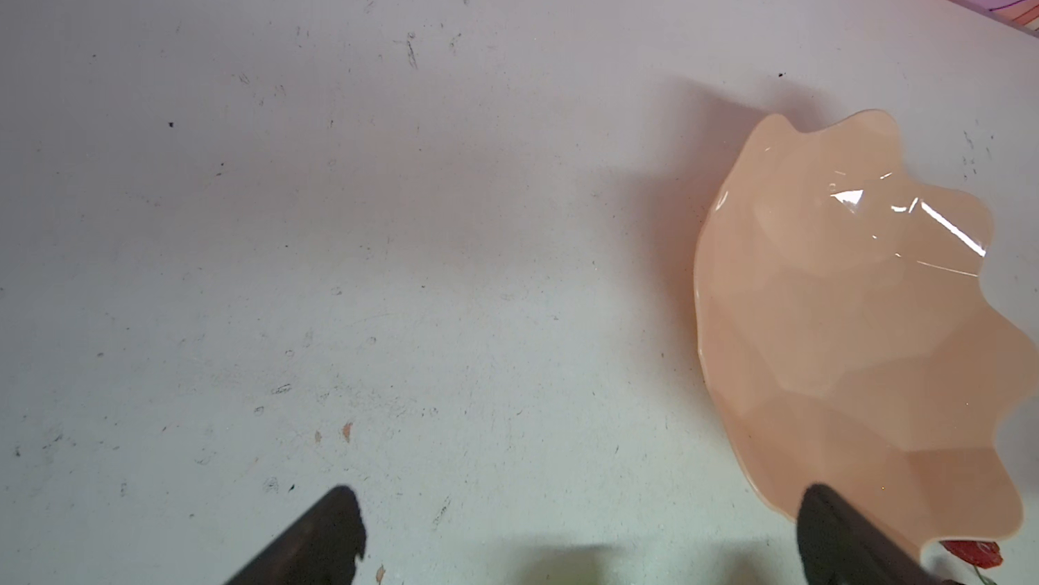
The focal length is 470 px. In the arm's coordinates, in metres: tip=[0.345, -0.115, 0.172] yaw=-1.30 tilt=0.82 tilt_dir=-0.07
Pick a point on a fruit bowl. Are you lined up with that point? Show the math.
Fruit bowl: at (868, 371)
Where the gripper would land if it went straight down: (465, 451)
Error right in the image: about 0.271 m
Error up in the image: about 0.040 m
Image right, in the arm's axes = (cos(yaw), sin(yaw)) = (cos(-1.30), sin(-1.30)) = (0.267, -0.964)
Image up, in the arm's axes = (-sin(yaw), cos(yaw)) = (0.964, 0.267)
Move = error right * image right + error up * image up = 0.271 * (0.267, -0.964) + 0.040 * (0.964, 0.267) = (0.111, -0.251) m
New position = tip + move = (0.345, -0.115) + (0.111, -0.251) = (0.456, -0.366) m
Length of the move = sqrt(0.111^2 + (-0.251)^2) = 0.274 m
Lined up (within 0.02 m)? 0.274 >= 0.02, so no
